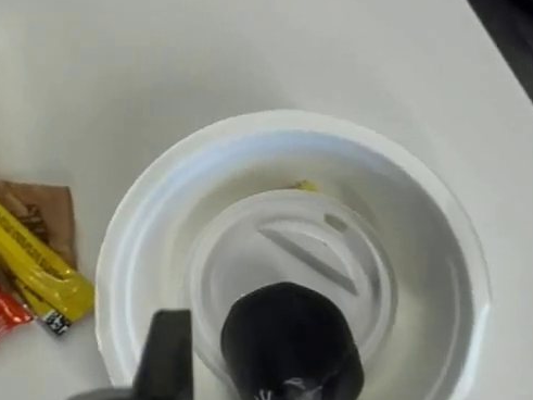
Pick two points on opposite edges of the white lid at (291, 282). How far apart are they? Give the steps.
Actual size ≈ 8.8 cm
Endpoints: (190, 290), (392, 276)
Size in pixels = √((392 − 190)² + (290 − 276)²) = 202 px
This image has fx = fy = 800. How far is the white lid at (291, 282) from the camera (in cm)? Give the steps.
Distance from the camera = focal length × actual size / size in pixels = 800 × 8.8 / 202 = 34.9 cm
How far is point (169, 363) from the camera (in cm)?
13.2
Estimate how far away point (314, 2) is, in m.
0.345
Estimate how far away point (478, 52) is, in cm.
34.2
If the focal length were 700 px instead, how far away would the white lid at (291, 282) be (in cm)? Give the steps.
Distance from the camera = focal length × actual size / size in pixels = 700 × 8.8 / 202 = 30.5 cm
